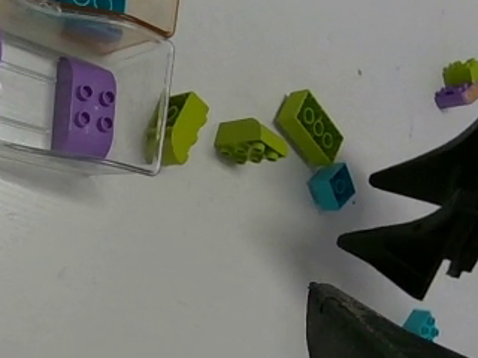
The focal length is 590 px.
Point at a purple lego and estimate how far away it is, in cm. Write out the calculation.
Position in the image: (85, 97)
Edges: (80, 154), (89, 63)
Size in the image = √((89 - 80)² + (154 - 63)²) = 91 px
Physical size ≈ 5.6 cm
Distance = focal length · physical size / size in the image = 590 · 5.6 / 91 = 36.3 cm
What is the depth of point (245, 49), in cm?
47.1
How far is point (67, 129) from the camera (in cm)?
34.8
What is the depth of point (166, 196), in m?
0.422
